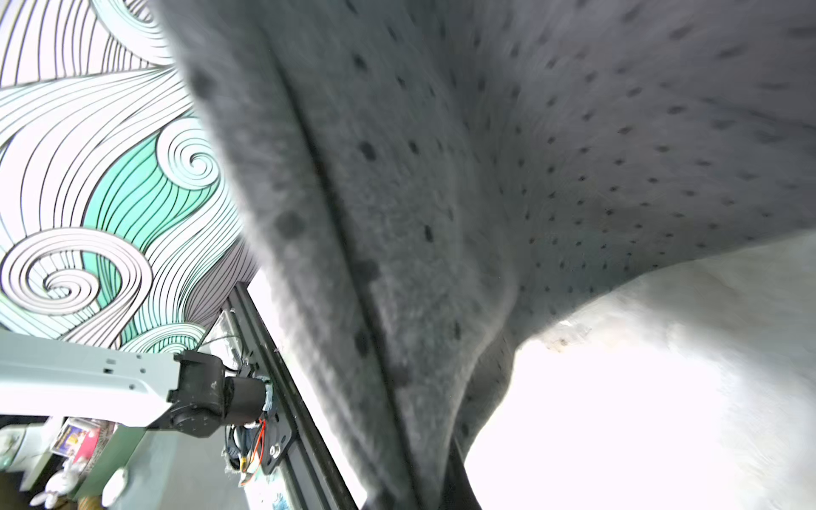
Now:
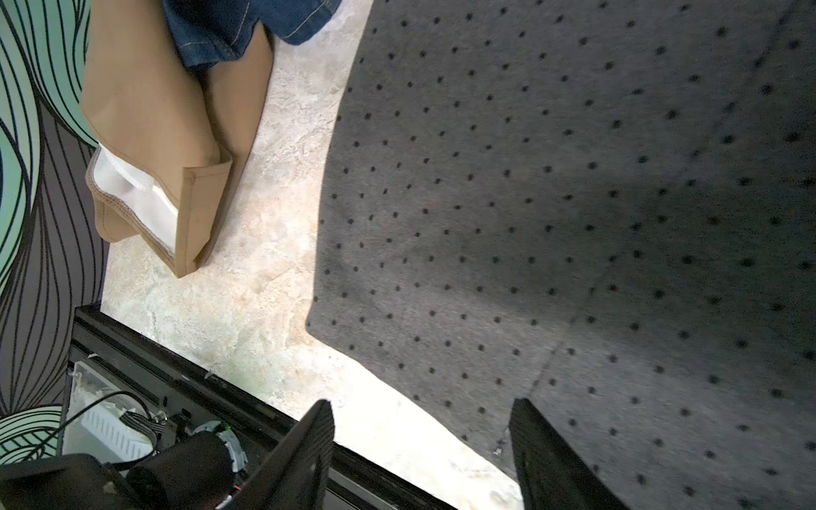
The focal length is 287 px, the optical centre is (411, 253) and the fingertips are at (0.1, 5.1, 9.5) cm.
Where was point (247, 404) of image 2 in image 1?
[286, 379]
